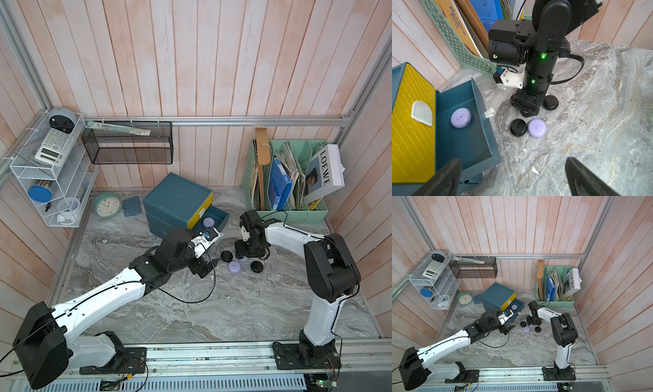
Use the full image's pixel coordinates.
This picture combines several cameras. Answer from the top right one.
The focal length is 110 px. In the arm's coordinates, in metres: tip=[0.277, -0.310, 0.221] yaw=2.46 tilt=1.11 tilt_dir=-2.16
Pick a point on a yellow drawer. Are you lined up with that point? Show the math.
Yellow drawer: pixel (408, 126)
Where the gripper would land, going straight down: (529, 177)
Offset right in the image ~ -0.143 m
Offset up in the image ~ 0.045 m
Image right, in the arm's axes = (cos(yaw), sin(yaw)) = (cos(2.46), sin(2.46)) = (-0.777, 0.630)
Image up, in the arm's axes = (-sin(yaw), cos(yaw)) = (-0.630, -0.777)
Move = offset right * image right + offset up * image up = -0.143 * (-0.777, 0.630) + 0.045 * (-0.630, -0.777) = (0.083, -0.125) m
Goal = tip + move = (0.277, -0.310) + (0.083, -0.125) = (0.360, -0.435) m
Distance to move = sqrt(0.083**2 + (-0.125)**2) = 0.150 m
Lined up (within 0.02 m)? 0.150 >= 0.02, so no
